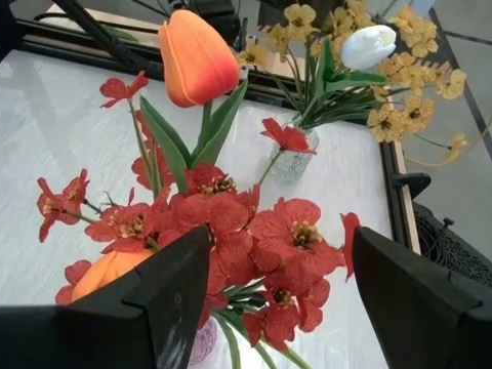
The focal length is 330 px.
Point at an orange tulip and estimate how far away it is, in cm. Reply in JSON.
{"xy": [200, 63], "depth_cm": 14.8}
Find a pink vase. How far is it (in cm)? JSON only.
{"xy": [202, 347], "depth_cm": 37.6}
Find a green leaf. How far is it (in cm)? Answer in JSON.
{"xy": [222, 116], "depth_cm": 18.2}
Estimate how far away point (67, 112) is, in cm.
55.9
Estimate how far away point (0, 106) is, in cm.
53.9
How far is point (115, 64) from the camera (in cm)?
62.7
